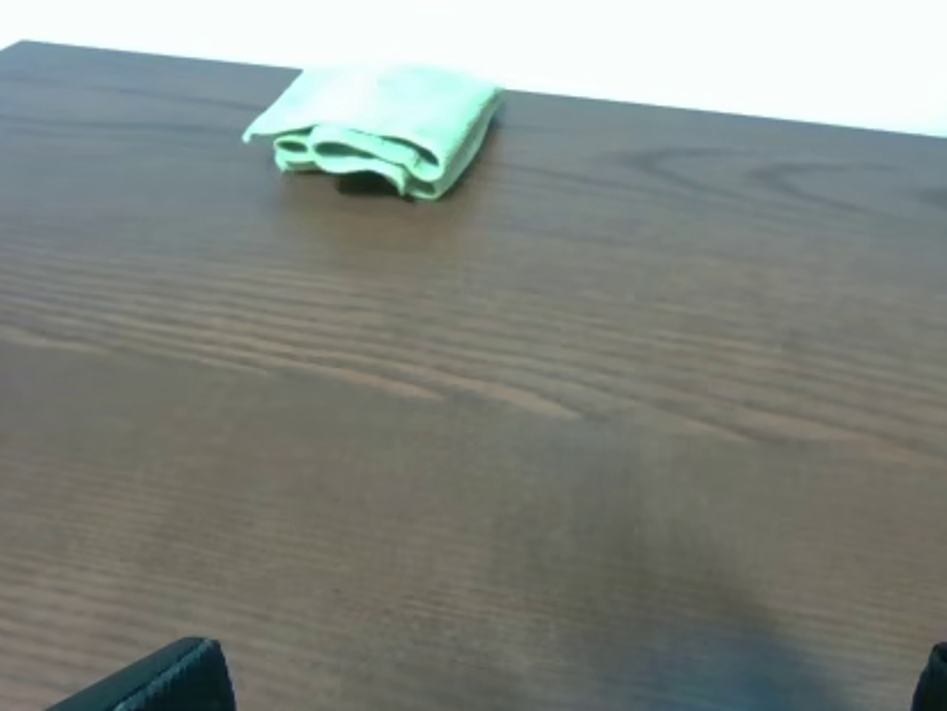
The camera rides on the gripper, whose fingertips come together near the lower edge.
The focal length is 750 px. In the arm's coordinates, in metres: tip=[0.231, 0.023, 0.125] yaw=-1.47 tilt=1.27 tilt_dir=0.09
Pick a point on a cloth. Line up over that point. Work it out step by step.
Cloth: pixel (389, 123)
Spot straight below the gripper: below the image
Error right in the image ≈ -0.102 m
Error up in the image ≈ 0.388 m
Image right, in the arm's axes = (cos(yaw), sin(yaw)) = (cos(-1.47), sin(-1.47)) = (0.101, -0.995)
Image up, in the arm's axes = (-sin(yaw), cos(yaw)) = (0.995, 0.101)
Move = error right × image right + error up × image up = -0.102 × (0.101, -0.995) + 0.388 × (0.995, 0.101) = (0.376, 0.141) m
Goal = tip + move = (0.231, 0.023) + (0.376, 0.141) = (0.607, 0.164) m
Distance to move = √(0.376² + 0.141²) = 0.402 m
Lined up before moving (within 0.02 m)? 0.402 ≥ 0.02, so no
